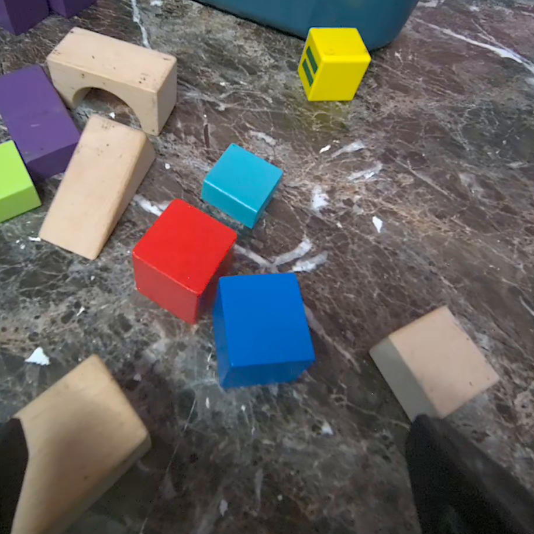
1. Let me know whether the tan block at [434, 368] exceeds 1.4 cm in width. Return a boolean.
true
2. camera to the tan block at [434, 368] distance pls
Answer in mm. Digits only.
141
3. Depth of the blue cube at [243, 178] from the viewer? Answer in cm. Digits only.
18.7
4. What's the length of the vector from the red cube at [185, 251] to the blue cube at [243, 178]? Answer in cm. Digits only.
5.7
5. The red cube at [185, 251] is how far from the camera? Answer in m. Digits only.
0.145
